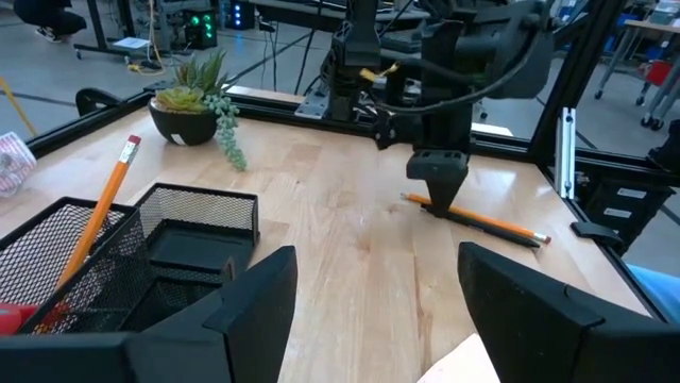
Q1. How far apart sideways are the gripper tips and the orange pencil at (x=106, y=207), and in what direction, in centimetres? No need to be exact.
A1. 16 left

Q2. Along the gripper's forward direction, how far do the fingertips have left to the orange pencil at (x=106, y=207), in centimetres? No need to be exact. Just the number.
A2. 10

